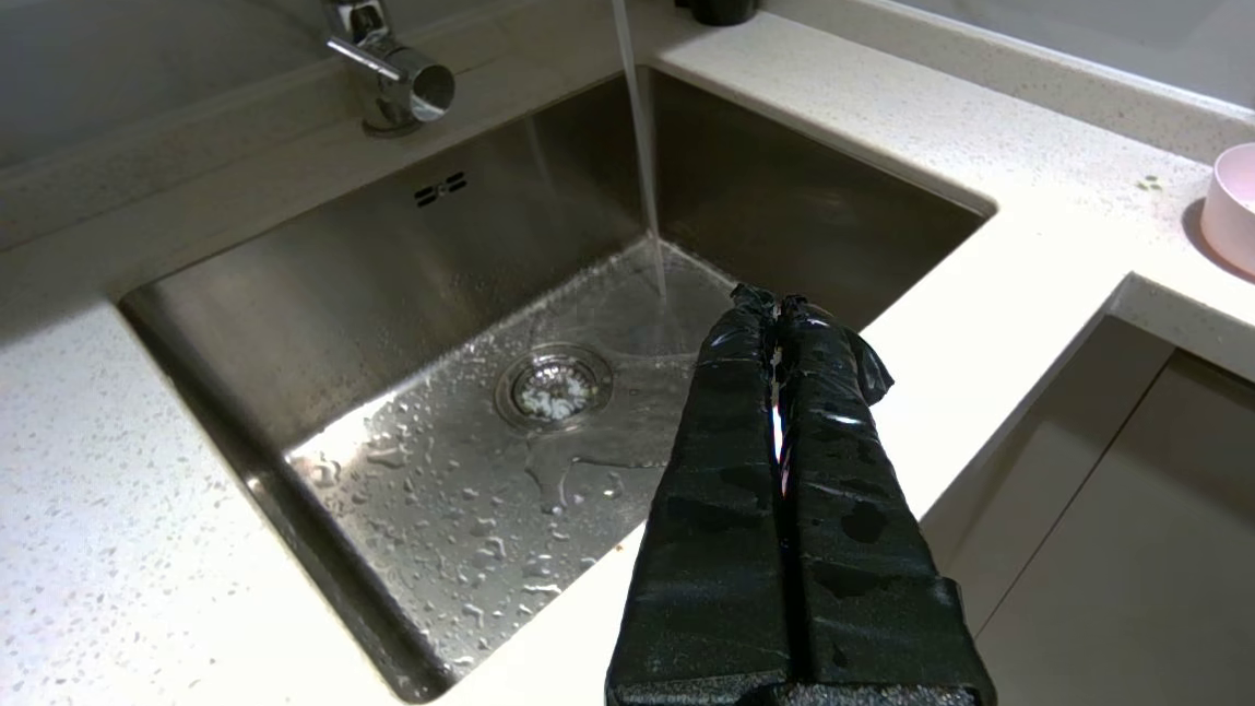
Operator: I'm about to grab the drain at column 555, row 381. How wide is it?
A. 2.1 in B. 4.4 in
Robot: B. 4.4 in
